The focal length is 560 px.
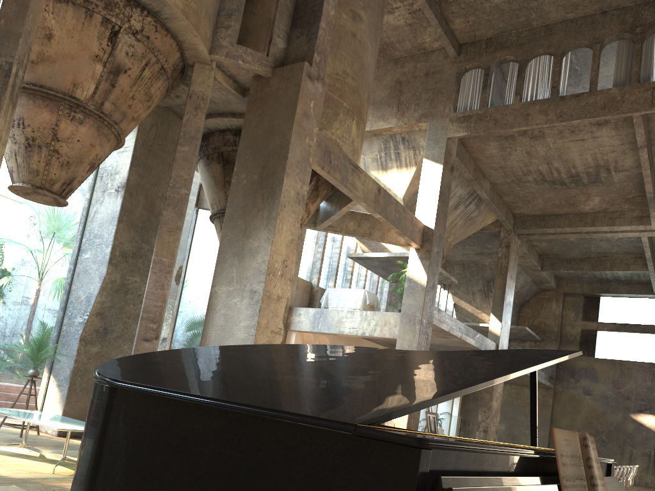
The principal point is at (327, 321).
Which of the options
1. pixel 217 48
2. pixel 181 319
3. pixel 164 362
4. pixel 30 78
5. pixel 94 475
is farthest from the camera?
pixel 181 319

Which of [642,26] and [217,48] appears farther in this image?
[642,26]

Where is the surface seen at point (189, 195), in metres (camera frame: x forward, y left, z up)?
(8.92, 2.20, 2.00)

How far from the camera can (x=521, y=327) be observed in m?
26.0

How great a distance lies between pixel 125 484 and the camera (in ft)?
3.83

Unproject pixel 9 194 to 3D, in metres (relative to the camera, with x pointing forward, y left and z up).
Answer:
(42.16, 23.82, 9.51)

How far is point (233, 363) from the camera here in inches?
60.7

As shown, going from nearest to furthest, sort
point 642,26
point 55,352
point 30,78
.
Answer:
point 30,78, point 55,352, point 642,26

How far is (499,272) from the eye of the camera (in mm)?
21040

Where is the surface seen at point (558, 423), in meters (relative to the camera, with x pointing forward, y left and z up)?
(27.65, -11.37, -5.02)

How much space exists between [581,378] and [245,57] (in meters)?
24.2

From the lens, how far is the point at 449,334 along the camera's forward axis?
1618cm

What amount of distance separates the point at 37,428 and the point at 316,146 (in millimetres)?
7050

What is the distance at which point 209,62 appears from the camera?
8979 mm

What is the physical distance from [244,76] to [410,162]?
814cm

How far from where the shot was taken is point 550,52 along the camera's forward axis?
1408 centimetres

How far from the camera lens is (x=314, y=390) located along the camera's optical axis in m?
1.13

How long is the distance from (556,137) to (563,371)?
15.9 m

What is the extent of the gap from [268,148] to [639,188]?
1368cm

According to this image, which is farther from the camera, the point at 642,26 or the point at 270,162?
the point at 642,26

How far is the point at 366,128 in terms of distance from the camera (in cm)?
1655

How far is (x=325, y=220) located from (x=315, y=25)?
5254 mm

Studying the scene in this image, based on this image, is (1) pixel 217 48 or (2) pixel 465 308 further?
(2) pixel 465 308
